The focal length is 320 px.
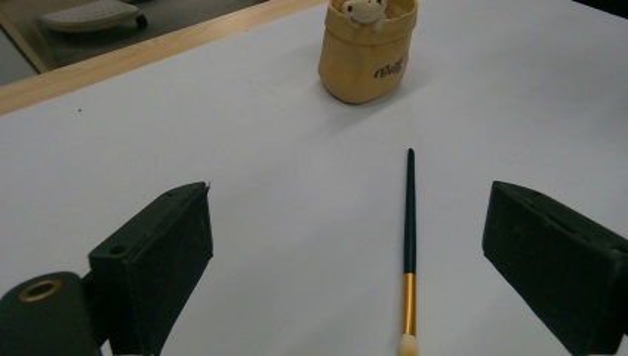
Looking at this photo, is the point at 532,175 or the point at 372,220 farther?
the point at 532,175

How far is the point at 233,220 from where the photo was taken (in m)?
0.23

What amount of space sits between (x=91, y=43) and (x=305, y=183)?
5.933ft

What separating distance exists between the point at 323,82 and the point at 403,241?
0.558ft

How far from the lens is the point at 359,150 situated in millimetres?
271

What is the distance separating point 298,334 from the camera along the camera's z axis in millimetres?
183

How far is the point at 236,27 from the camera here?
1.437 ft

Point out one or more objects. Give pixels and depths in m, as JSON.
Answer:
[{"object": "pot", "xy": [366, 46], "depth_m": 0.260}, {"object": "brush", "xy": [408, 245], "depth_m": 0.211}]

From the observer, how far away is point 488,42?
372mm

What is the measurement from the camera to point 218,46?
0.38 meters

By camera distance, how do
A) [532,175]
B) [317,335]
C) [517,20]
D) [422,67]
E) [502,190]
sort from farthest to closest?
[517,20] > [422,67] > [532,175] > [317,335] > [502,190]

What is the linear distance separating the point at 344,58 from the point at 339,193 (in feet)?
0.39

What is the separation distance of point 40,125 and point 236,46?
20.8cm

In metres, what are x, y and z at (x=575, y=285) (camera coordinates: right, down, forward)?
(0.055, 0.023, 0.067)

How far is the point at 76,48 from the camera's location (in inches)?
60.08

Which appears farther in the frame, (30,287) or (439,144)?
(439,144)

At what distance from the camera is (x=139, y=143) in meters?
0.28

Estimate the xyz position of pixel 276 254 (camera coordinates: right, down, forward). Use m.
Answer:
(-0.025, 0.051, 0.214)
